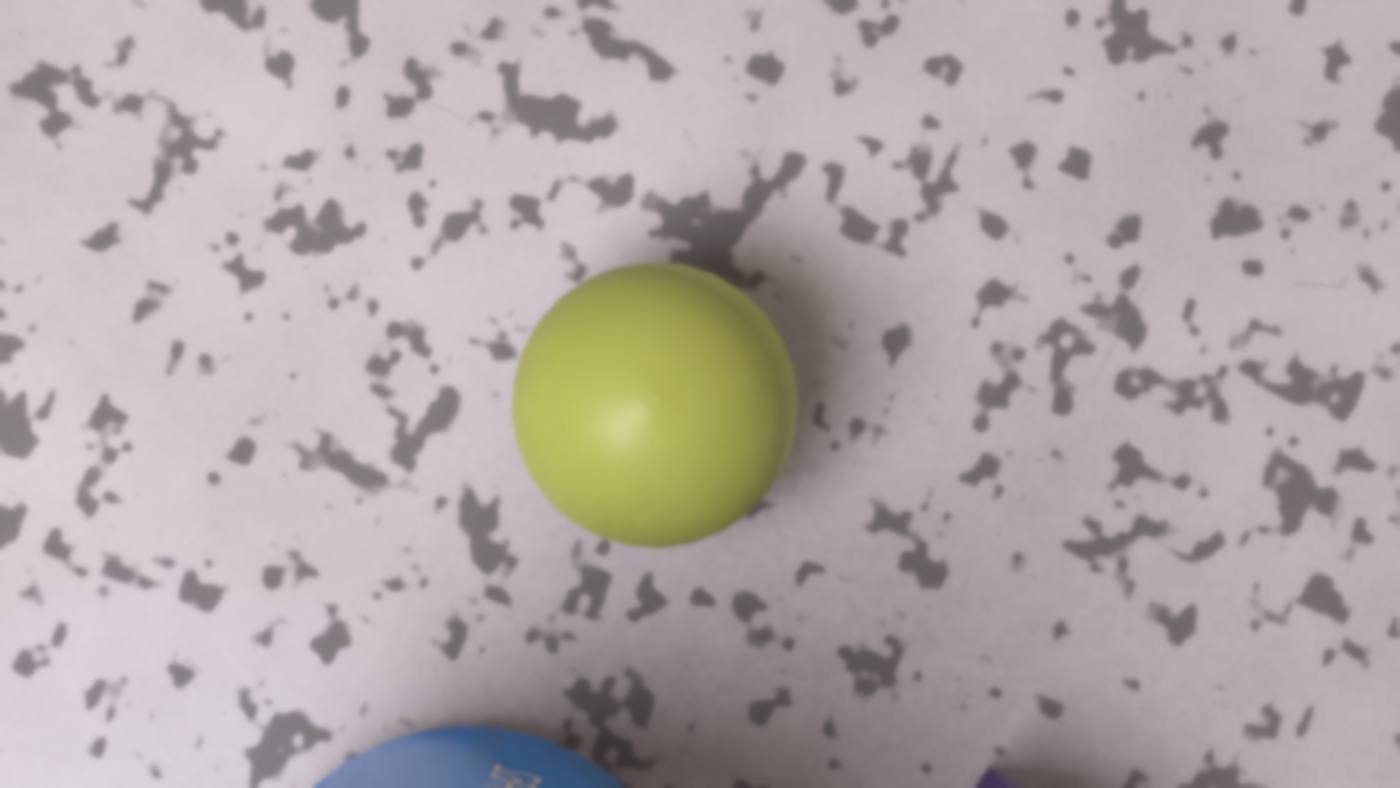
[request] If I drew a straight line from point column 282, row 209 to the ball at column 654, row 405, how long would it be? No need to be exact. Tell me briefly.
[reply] Looks like 3 in.
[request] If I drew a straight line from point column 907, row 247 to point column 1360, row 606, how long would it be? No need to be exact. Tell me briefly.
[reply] Looks like 4 in.
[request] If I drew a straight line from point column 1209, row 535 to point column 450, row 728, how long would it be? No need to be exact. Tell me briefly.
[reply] Looks like 5 in.
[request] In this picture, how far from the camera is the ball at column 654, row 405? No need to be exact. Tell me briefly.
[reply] It's about 11 in away.
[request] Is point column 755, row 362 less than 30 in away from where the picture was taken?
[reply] yes
